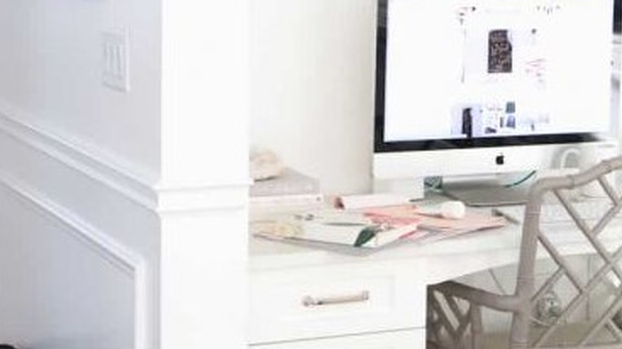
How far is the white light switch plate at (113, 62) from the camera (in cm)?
314.9
